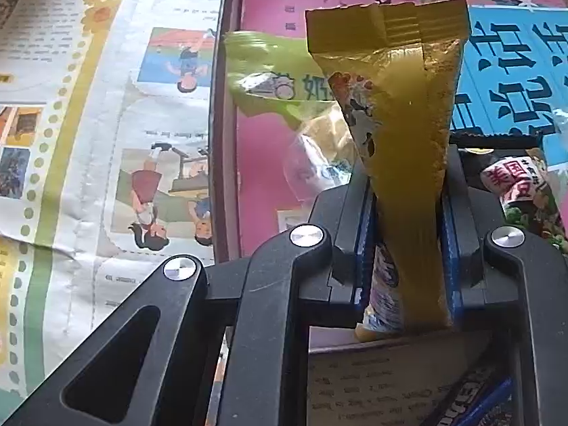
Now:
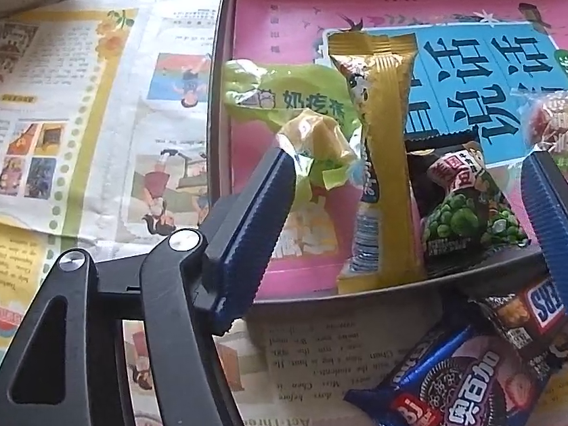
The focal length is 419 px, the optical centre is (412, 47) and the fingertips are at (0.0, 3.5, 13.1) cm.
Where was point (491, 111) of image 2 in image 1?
[538, 107]
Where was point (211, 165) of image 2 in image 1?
[214, 164]
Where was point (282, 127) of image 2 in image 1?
[306, 125]
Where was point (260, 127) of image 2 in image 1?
[276, 122]
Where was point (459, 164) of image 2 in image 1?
[520, 172]
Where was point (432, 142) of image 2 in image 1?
[490, 141]
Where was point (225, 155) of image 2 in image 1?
[230, 153]
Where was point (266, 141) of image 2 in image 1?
[283, 139]
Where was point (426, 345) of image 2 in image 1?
[475, 385]
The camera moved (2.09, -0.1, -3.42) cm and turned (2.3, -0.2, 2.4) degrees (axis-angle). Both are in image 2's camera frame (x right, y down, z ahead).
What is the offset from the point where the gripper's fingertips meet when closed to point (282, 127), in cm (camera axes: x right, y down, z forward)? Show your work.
In image 1: (306, 125)
Lens distortion: too large to triangulate
Depth ~ 18.9 cm
Right of the camera ~ -6.1 cm
Down from the camera ~ 3.8 cm
From the fingertips = (right, down, depth) - fingertips = (-6.1, 3.8, 18.9) - (0.0, 3.5, 13.1) = (-6.1, 0.3, 5.8) cm
Is that point where the fingertips would close? no
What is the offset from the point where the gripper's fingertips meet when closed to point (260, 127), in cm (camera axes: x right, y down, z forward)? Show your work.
In image 1: (276, 122)
Lens distortion: too large to triangulate
Depth ~ 19.8 cm
Right of the camera ~ -7.6 cm
Down from the camera ~ 4.0 cm
From the fingertips = (right, down, depth) - fingertips = (-7.6, 4.0, 19.8) - (0.0, 3.5, 13.1) = (-7.6, 0.5, 6.7) cm
Is that point where the fingertips would close? no
